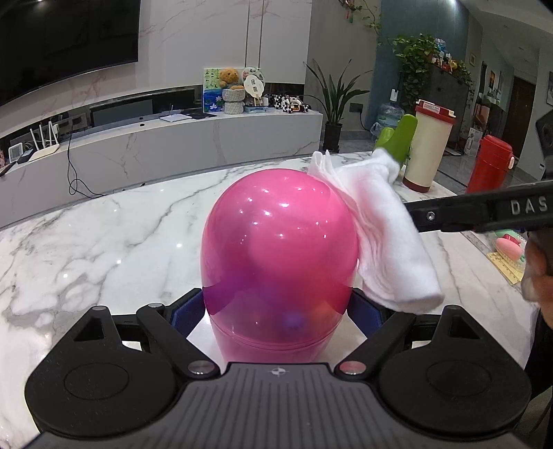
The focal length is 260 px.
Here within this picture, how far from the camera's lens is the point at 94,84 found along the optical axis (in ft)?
3.376

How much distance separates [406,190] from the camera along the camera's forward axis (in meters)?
0.492

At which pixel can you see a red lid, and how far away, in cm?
[436, 111], 38.7 cm

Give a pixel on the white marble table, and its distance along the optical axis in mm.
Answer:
(104, 235), 307 mm

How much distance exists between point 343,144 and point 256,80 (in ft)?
3.047

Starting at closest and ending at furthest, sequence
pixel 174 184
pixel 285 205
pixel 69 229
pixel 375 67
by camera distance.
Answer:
1. pixel 285 205
2. pixel 69 229
3. pixel 174 184
4. pixel 375 67

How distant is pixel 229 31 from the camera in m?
1.256

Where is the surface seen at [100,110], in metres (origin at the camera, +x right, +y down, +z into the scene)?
(-1.070, -0.731, 1.154)

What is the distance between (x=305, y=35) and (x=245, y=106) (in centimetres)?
76.7

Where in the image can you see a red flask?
(489, 166)

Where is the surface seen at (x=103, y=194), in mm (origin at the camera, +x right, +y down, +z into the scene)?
(-976, -208, 1202)

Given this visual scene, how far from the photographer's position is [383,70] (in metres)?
1.904

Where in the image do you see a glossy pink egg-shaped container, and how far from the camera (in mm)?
[280,256], 95 mm

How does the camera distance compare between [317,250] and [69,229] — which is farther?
[69,229]

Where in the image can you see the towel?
[380,235]

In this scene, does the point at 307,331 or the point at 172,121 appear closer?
the point at 307,331

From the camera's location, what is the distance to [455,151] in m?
2.971

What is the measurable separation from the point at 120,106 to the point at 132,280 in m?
1.498

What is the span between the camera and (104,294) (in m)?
0.228

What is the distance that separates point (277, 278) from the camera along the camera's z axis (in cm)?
9.6

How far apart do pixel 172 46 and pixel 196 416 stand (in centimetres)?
170.4

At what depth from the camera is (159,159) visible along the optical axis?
1.289 metres

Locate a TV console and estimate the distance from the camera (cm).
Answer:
(173,138), 127.0 cm
